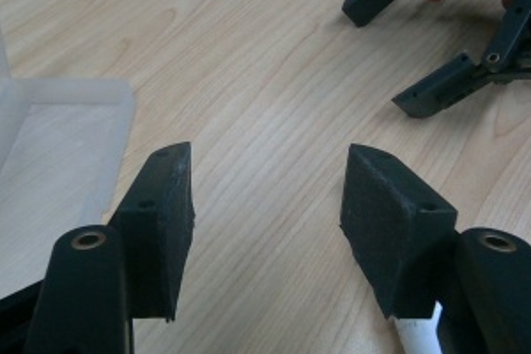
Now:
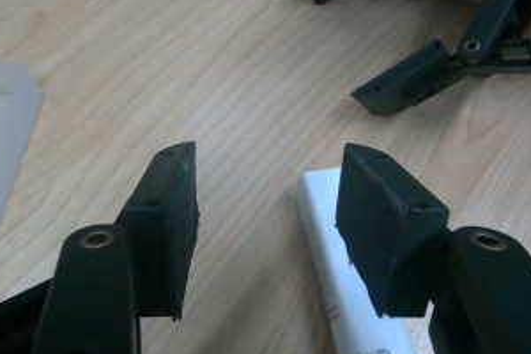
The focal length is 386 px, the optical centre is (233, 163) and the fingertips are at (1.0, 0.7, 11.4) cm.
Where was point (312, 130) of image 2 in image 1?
[359, 130]
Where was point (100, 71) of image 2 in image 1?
[179, 85]
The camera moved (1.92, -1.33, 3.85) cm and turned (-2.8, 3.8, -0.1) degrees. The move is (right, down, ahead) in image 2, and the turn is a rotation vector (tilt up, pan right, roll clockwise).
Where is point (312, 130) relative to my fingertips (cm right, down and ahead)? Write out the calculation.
Same point in image 1: (359, 130)
Lens distortion: small
Corrected for the turn = (359, 130) rotated by (2.8, -3.8, 0.1) degrees = (332, 112)
Disparity in x = 332 - 312 = 20 px
Pixels from centre = 332 - 233 = 99 px
Depth = (focal length × move right - pixels from centre × move ahead) / disparity = (386 × 1.92 - 99 × 3.85) / 20 = (741.12 - 381.15) / 20 = 359.97 / 20 = 18.0 cm
Right of the camera = (x - centre x) × depth / focal length = (312 - 233) × 18.0 / 386 = 3.7 cm
Down from the camera = (y - centre y) × depth / focal length = (130 - 163) × 18.0 / 386 = -1.5 cm
From the fingertips = (right, down, depth) - fingertips = (3.7, -1.5, 18.0) - (1.0, 0.7, 11.4) = (2.7, -2.2, 6.6) cm
If I closed now, would that point be between the fingertips? no
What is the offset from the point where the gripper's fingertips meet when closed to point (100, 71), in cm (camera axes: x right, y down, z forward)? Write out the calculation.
Same point in image 1: (179, 85)
Lens distortion: small
Corrected for the turn = (179, 85) rotated by (2.8, -3.8, 0.1) degrees = (152, 64)
Disparity in x = 152 - 100 = 52 px
Pixels from centre = 152 - 233 = -81 px
Depth = (focal length × move right - pixels from centre × move ahead) / disparity = (386 × 1.92 - (-81) × 3.85) / 52 = (741.12 - (-311.85)) / 52 = 1052.97 / 52 = 20.2 cm
Right of the camera = (x - centre x) × depth / focal length = (100 - 233) × 20.2 / 386 = -7.0 cm
Down from the camera = (y - centre y) × depth / focal length = (71 - 163) × 20.2 / 386 = -4.8 cm
From the fingertips = (right, down, depth) - fingertips = (-7.0, -4.8, 20.2) - (1.0, 0.7, 11.4) = (-8.0, -5.5, 8.8) cm
If I closed now, would that point be between the fingertips? no
